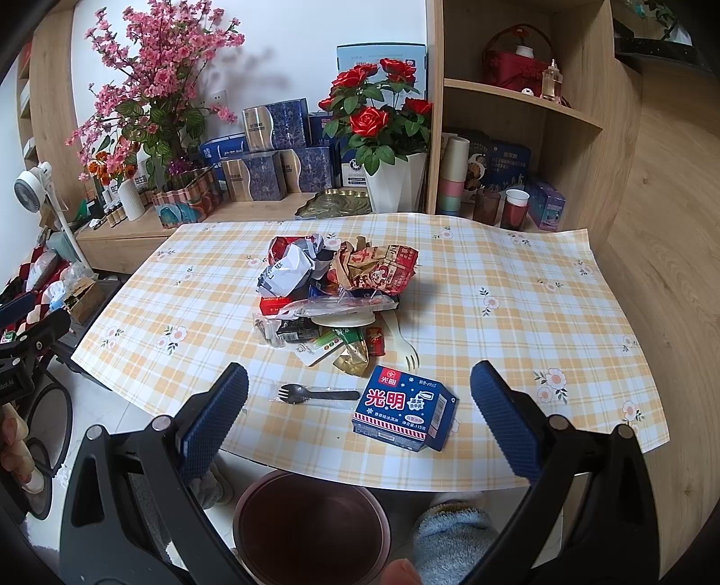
Is the yellow checked cloth at (518,315) less than 17 cm away from where the picture was taken?
nope
What's the as-the-crow-flies distance from the yellow checked cloth at (518,315) to the spot at pixel (530,385)? Report lengths in cm.
13.9 cm
Work out which of the white fork at (403,340) and the black plastic spork at (315,395) is closer to the camera.
the black plastic spork
Which is nearer to the camera, would you say: the spot at pixel (203,105) or the blue milk carton at (405,414)?
the blue milk carton at (405,414)
i need the depth for the spot at pixel (530,385)
Report lengths in cm.
32.7 cm
